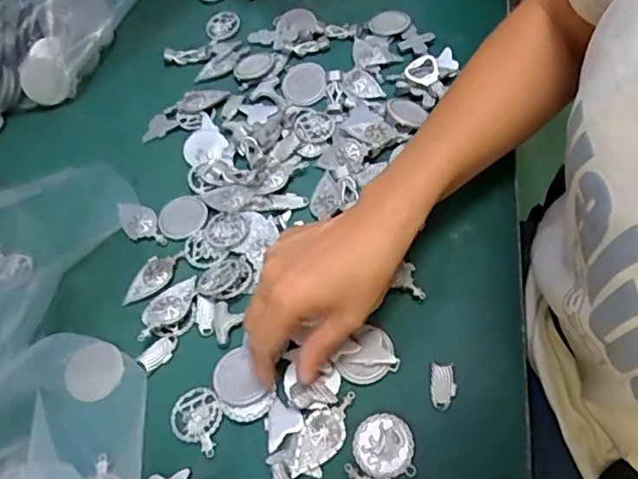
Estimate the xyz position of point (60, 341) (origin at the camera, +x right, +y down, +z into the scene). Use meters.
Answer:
(-0.182, 0.071, 0.428)

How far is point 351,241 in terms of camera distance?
341 millimetres

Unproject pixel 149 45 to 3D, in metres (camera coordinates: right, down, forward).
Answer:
(-0.161, -0.186, 0.561)

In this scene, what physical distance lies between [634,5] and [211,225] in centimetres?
32.8

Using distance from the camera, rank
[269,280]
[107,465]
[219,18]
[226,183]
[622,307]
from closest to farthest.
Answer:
1. [622,307]
2. [269,280]
3. [107,465]
4. [226,183]
5. [219,18]

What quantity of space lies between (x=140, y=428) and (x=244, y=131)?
0.244 meters

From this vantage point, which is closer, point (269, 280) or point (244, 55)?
point (269, 280)

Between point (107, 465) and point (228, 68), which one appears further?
point (228, 68)

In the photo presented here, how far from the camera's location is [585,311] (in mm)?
276

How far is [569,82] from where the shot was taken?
40.2 cm

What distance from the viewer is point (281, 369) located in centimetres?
39.2

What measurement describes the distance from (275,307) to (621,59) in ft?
0.724

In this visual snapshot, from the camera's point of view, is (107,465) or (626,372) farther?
(107,465)

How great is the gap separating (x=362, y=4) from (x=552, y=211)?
10.98 inches

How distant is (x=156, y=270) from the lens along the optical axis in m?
0.454

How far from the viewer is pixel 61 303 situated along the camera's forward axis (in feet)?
1.454

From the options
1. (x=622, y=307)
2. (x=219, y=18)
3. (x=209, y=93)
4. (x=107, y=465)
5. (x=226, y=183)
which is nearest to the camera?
(x=622, y=307)

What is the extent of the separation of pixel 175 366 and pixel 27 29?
1.247 ft

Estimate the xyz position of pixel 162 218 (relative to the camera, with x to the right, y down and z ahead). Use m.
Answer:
(-0.125, -0.018, 0.476)

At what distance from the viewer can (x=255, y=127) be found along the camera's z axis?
1.641 ft

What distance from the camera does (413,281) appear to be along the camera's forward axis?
16.32 inches

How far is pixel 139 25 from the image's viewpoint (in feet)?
1.818

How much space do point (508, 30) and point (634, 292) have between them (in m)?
0.237
